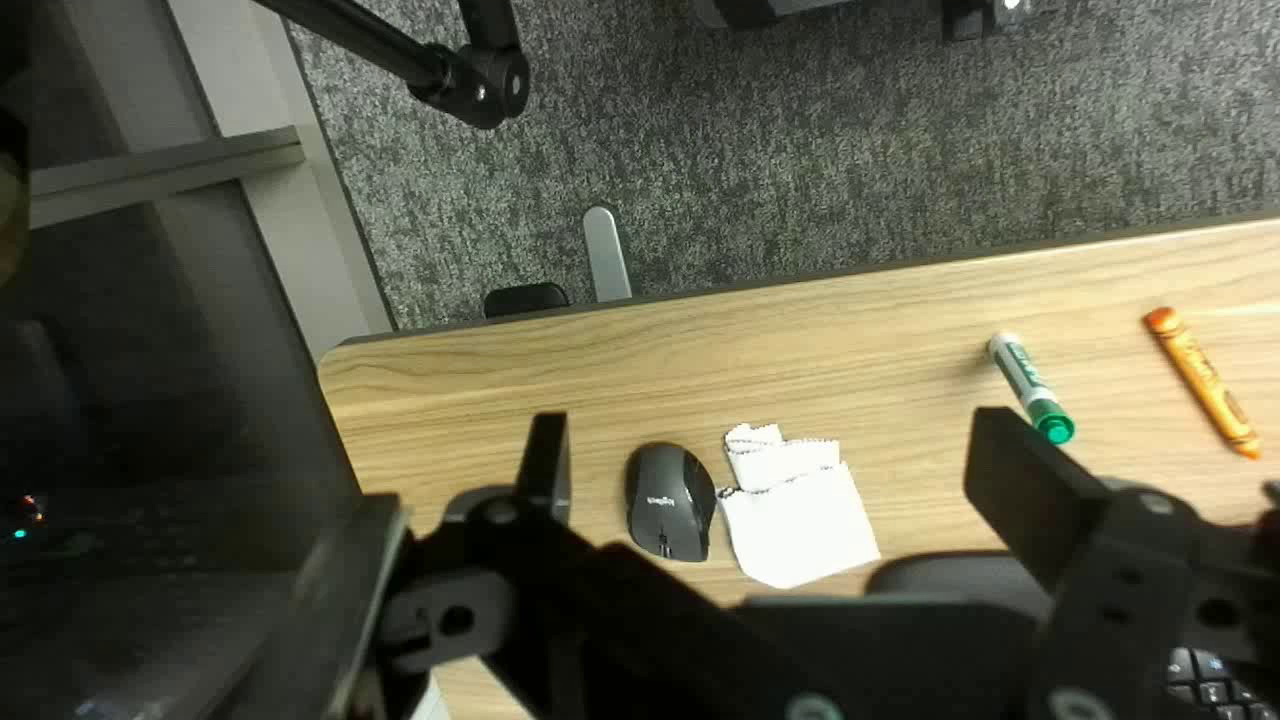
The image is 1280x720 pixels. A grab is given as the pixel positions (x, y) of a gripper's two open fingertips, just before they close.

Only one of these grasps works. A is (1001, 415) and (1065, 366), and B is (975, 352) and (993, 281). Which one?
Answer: A

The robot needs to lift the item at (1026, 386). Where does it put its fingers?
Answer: [[1030, 425], [1048, 376]]

